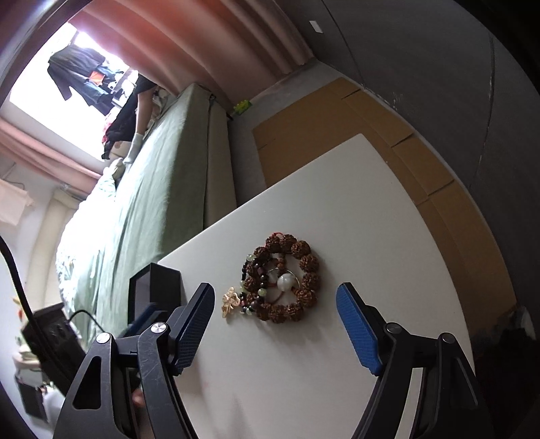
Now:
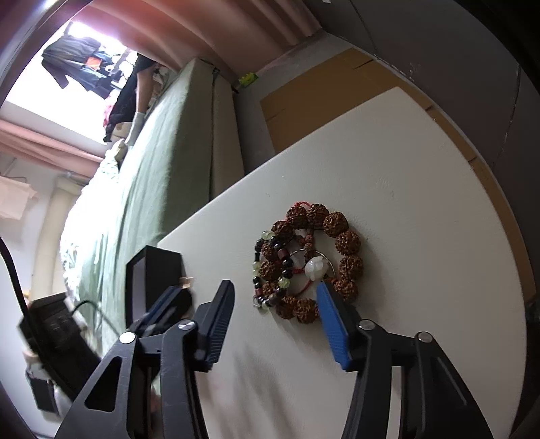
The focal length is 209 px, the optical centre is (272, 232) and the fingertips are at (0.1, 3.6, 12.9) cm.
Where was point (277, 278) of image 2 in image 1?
[257, 289]
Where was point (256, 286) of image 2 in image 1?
[241, 299]
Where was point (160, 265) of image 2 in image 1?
[162, 281]
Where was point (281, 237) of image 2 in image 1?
[260, 259]
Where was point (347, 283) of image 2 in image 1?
[307, 292]
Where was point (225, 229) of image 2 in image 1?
[218, 252]
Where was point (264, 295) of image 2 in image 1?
[247, 303]
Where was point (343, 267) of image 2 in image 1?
[304, 281]
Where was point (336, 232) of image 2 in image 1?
[300, 255]
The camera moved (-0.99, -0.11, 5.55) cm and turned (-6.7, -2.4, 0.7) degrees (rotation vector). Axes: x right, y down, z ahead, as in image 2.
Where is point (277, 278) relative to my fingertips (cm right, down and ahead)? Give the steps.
Match in image 1: (257, 289)
Lens distortion: too large to triangulate
Depth by eye: about 16.5 cm
Right of the camera = (x - centre x) * depth / focal length = (277 - 272) * 16.5 / 209 = 0.4 cm
Down from the camera = (y - centre y) * depth / focal length = (278 - 232) * 16.5 / 209 = 3.6 cm
Offset = (right, down, depth) - fingertips = (0.4, 3.6, 16.5) - (0.1, 3.6, 12.9) = (0.3, 0.0, 3.6) cm
If I closed now, would that point be between the fingertips? no
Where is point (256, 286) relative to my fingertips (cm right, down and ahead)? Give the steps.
Match in image 1: (241, 299)
Lens distortion: too large to triangulate
Depth by eye: about 17.2 cm
Right of the camera = (x - centre x) * depth / focal length = (256 - 272) * 17.2 / 209 = -1.3 cm
Down from the camera = (y - centre y) * depth / focal length = (286 - 232) * 17.2 / 209 = 4.4 cm
Offset = (right, down, depth) - fingertips = (-1.3, 4.4, 17.2) - (0.1, 3.6, 12.9) = (-1.4, 0.8, 4.3) cm
If I closed now, would that point be between the fingertips? no
